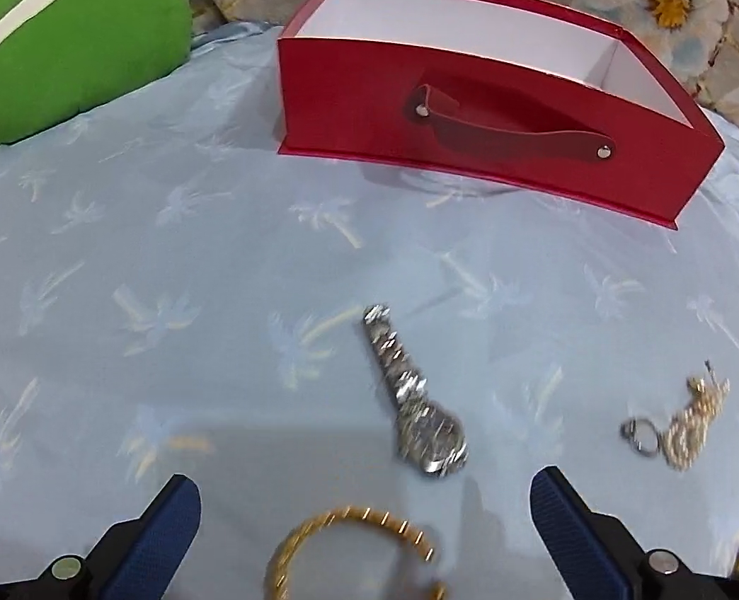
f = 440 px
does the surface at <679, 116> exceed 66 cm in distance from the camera no
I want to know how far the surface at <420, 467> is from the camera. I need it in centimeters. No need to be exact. 16
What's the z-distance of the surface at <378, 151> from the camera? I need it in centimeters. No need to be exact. 30
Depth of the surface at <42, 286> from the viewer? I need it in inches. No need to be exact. 8
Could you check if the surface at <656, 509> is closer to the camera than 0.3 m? yes
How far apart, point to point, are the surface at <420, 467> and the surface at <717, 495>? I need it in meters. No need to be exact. 0.16
